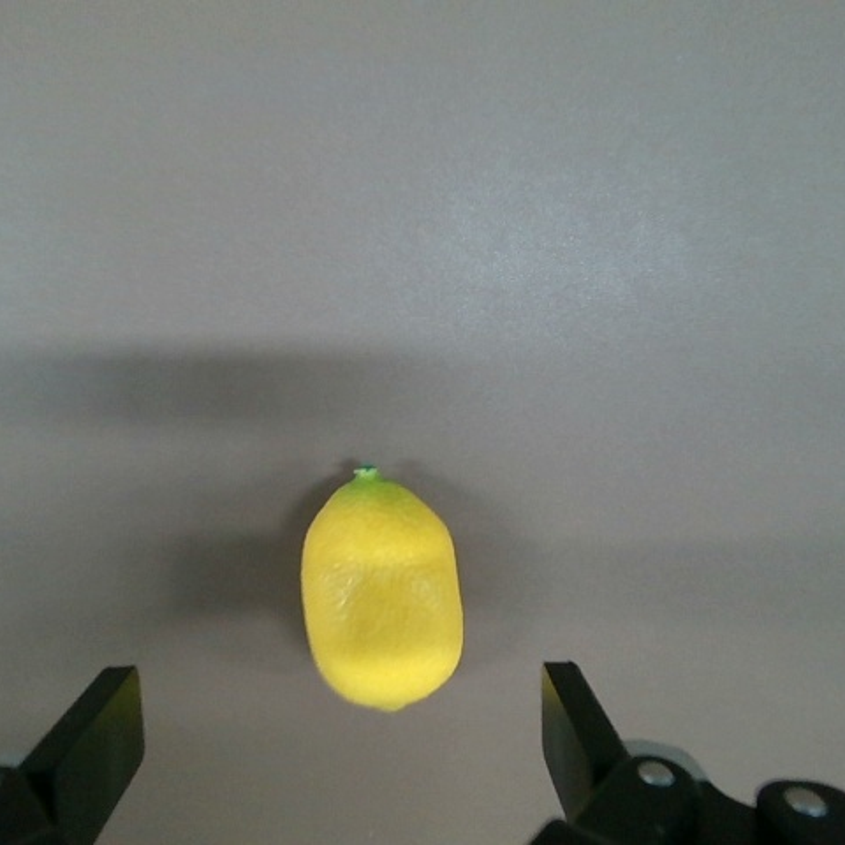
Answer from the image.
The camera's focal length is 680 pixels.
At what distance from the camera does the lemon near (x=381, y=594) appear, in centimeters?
23.6
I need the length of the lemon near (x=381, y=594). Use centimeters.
9.3
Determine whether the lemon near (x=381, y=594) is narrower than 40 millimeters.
no
